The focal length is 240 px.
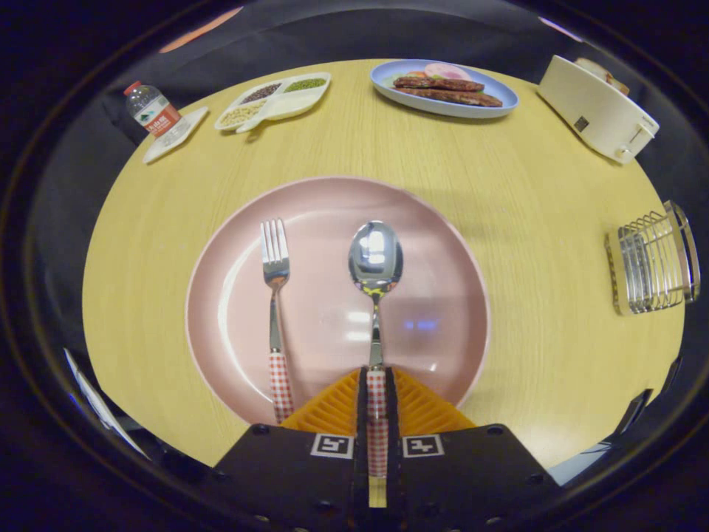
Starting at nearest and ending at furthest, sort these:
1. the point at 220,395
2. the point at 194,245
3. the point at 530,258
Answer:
the point at 220,395 < the point at 530,258 < the point at 194,245

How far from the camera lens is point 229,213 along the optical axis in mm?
191

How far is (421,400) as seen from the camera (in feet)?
0.307

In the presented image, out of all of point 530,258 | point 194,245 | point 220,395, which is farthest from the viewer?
point 194,245

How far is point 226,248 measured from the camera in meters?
0.157

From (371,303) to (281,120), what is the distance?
266mm

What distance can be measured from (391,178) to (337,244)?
0.080 meters

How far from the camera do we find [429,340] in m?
0.138

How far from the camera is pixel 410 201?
0.145 metres

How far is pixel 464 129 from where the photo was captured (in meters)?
0.196

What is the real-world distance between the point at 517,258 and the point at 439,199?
0.083m

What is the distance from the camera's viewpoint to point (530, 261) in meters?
0.151

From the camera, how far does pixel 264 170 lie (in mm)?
201

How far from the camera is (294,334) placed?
0.495 ft

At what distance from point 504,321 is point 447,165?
0.517ft

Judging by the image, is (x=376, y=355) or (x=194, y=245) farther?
(x=194, y=245)

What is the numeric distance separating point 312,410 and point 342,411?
0.014 m

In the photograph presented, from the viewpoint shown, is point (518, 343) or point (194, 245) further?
point (194, 245)

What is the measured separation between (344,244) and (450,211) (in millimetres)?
87

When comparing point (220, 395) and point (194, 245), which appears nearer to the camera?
point (220, 395)

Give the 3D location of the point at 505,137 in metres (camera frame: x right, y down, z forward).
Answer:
(0.164, -0.171, 0.190)

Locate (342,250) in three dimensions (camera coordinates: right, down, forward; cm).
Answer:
(-0.8, -1.2, 16.3)

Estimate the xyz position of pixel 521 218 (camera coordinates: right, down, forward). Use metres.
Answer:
(0.140, -0.048, 0.162)
